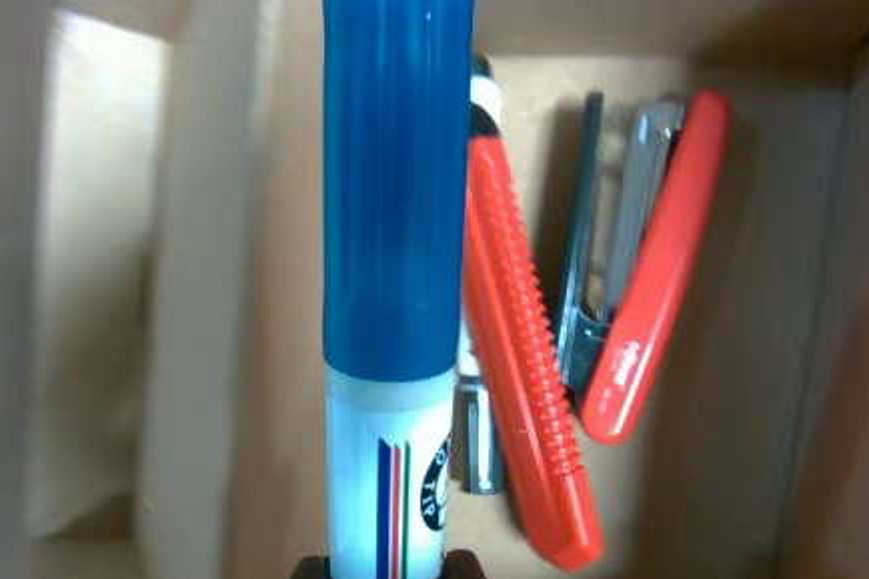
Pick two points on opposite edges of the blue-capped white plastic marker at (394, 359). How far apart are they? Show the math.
Real size ~ 1.5 cm
Edges: (325, 359), (455, 359)
Size in the image = 455 - 325 = 130 px
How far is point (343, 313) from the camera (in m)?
0.073
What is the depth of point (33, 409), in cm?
27.4
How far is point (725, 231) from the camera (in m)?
0.195
